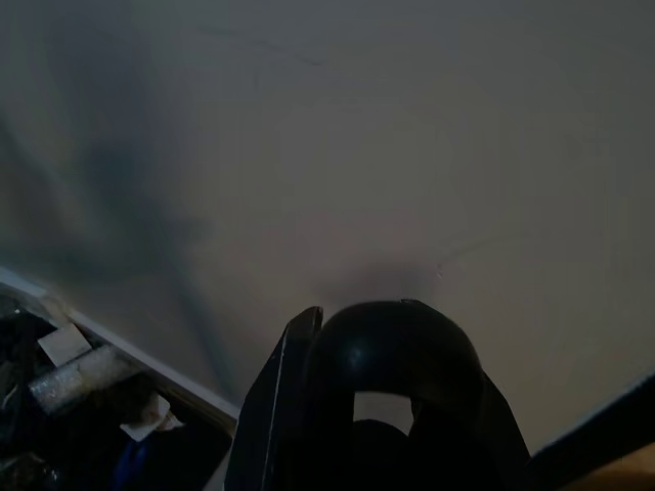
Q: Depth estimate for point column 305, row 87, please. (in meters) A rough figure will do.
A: roughly 0.27 m
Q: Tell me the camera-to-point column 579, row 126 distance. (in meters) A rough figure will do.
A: roughly 0.21 m
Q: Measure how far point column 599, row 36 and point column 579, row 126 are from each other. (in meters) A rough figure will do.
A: roughly 0.04 m
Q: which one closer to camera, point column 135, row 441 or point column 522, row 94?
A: point column 522, row 94
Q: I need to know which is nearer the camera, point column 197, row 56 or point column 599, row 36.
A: point column 599, row 36
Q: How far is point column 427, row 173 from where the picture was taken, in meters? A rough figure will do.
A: roughly 0.26 m
